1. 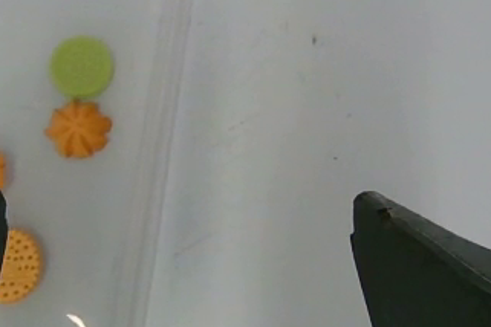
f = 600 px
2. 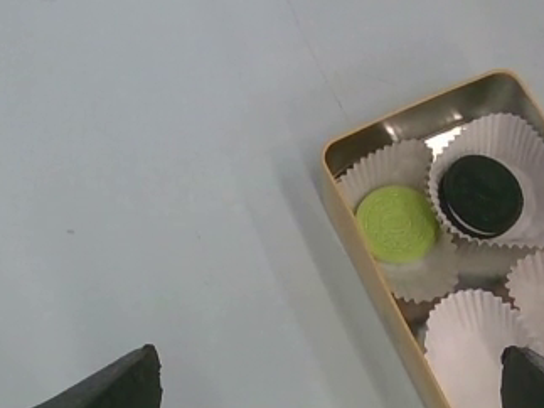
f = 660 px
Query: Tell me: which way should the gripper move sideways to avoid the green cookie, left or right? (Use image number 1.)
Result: right
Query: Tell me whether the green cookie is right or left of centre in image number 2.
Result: right
